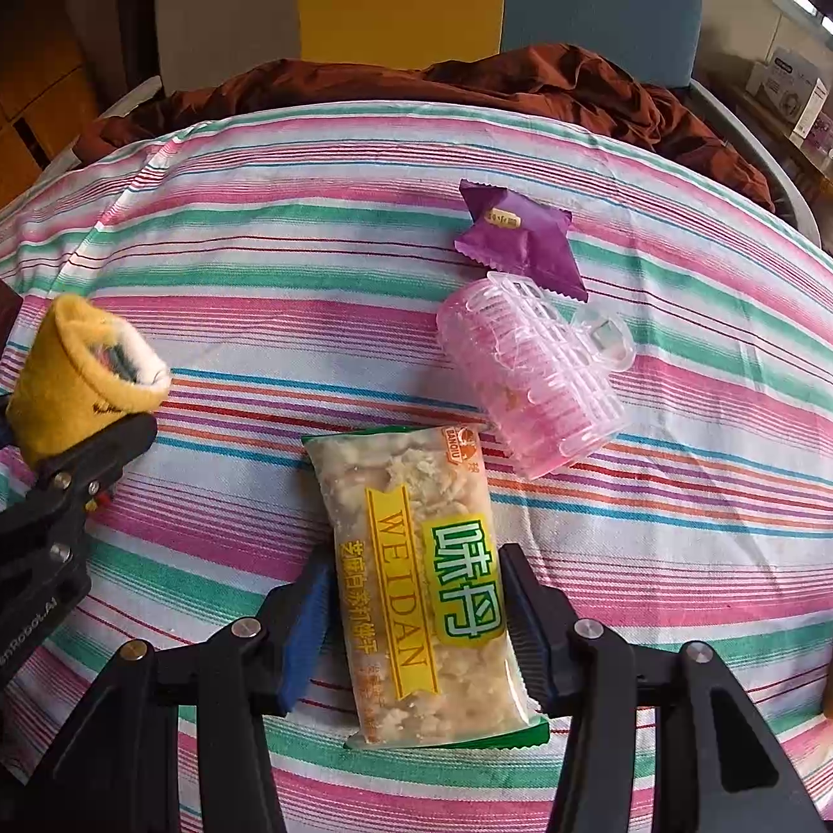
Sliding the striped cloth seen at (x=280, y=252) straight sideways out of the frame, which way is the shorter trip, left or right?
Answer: left
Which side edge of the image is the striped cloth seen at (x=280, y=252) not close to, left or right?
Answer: right
